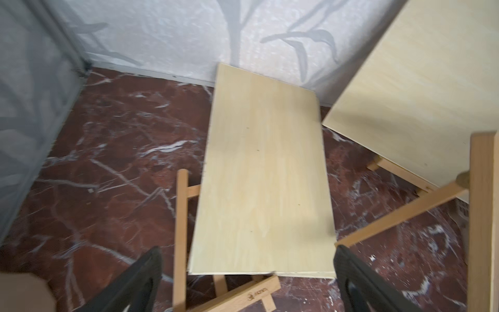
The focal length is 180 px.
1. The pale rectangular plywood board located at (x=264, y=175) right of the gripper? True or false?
true
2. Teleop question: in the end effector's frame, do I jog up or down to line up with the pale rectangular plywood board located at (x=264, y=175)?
down
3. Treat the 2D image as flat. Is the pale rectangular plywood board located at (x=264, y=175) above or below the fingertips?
above
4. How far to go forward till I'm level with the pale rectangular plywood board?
about 10 inches
